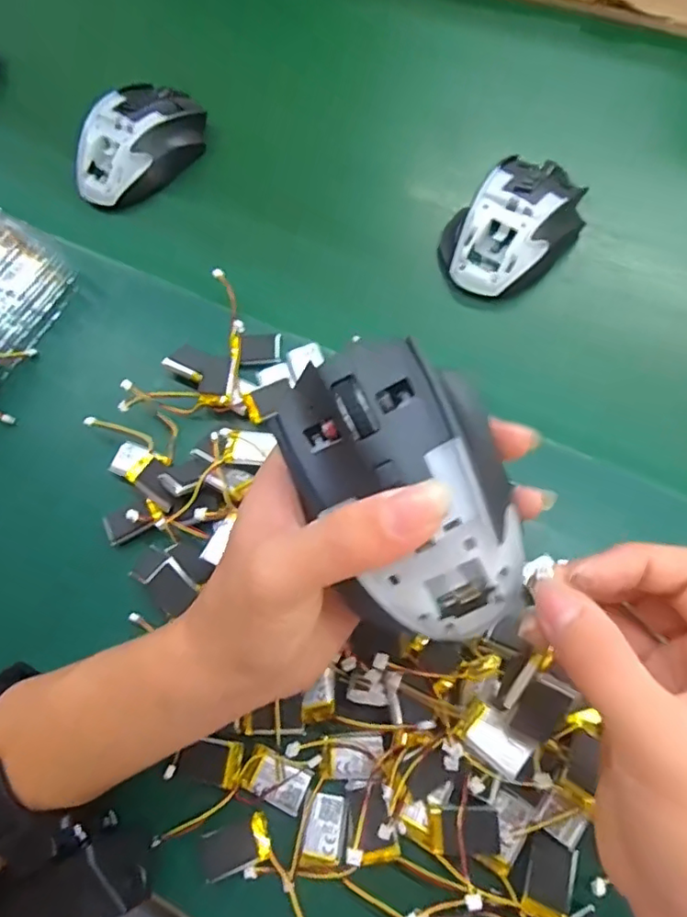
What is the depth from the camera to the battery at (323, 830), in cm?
26.8
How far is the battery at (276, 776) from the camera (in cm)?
27.8
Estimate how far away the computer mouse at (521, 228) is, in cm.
39.0
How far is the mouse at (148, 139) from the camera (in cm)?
44.1
